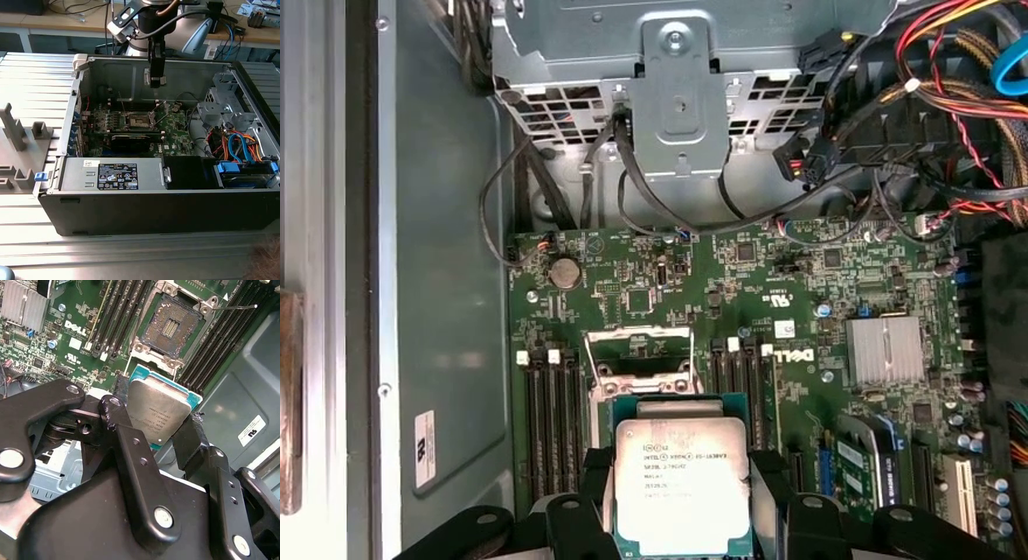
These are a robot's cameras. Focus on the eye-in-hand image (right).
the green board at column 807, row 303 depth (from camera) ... 31 centimetres
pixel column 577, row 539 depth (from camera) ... 9 centimetres
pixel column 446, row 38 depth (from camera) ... 24 centimetres
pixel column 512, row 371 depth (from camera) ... 31 centimetres
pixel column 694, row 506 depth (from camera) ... 14 centimetres
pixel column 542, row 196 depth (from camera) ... 34 centimetres
